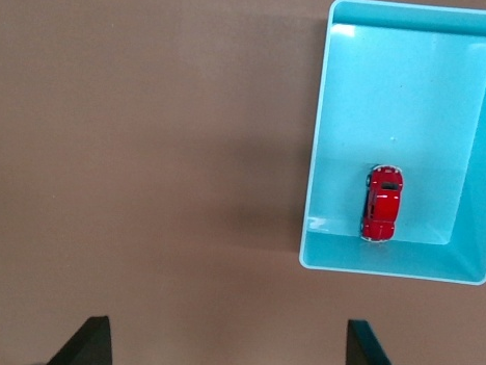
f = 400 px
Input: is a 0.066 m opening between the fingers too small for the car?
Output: No
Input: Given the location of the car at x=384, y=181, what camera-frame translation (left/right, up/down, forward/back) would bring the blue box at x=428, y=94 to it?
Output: Left: 0.060 m, down: 0.119 m, forward: 0.000 m
